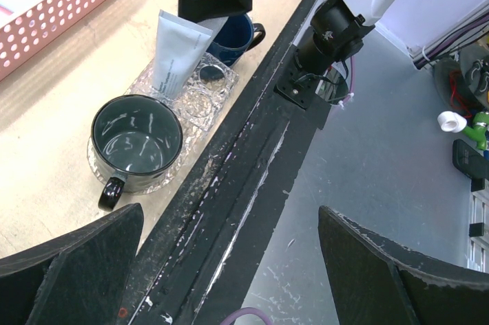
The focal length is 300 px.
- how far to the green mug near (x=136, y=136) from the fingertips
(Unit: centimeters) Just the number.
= 26.5
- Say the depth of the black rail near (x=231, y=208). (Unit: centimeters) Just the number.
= 41.0
